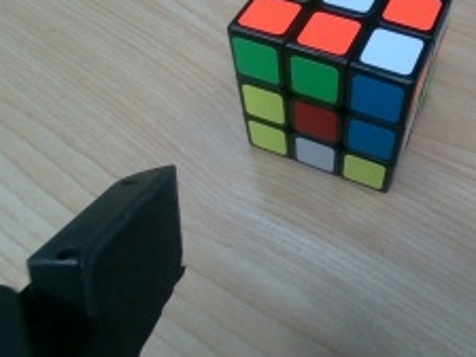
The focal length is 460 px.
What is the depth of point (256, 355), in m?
0.14
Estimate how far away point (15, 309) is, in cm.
5.9
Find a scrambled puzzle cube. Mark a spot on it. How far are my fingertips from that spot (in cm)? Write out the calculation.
Where the fingertips would meet: at (346, 200), depth ≈ 11.2 cm
Scrambled puzzle cube: at (341, 58), depth ≈ 12.3 cm
Forward = object depth − fingertip depth = 12.3 − 11.2 = 1.1 cm
Right of the fingertips ≈ 0.0 cm
Down from the fingertips ≈ -3.7 cm
Straight-line distance = √(forward² + right² + down²) = √(1.1² + 0.0² + (-3.7)²) = 3.9 cm
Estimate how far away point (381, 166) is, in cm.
15.1
